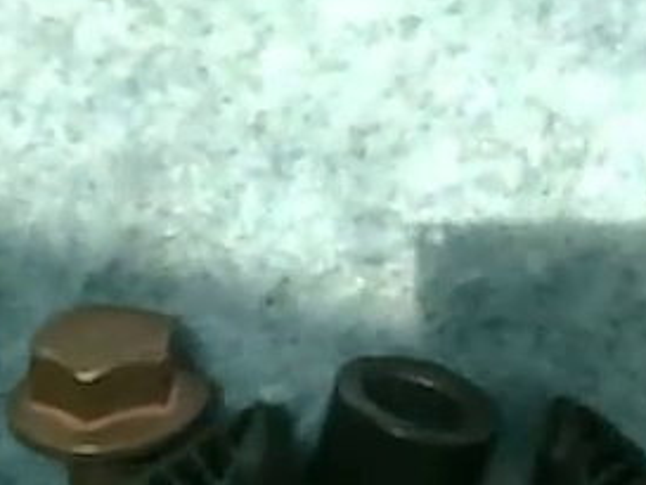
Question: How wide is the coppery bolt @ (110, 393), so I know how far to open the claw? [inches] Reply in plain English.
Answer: The coppery bolt @ (110, 393): about 0.7 in.

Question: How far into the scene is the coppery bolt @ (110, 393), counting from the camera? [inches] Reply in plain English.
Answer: It's about 4.3 in away.

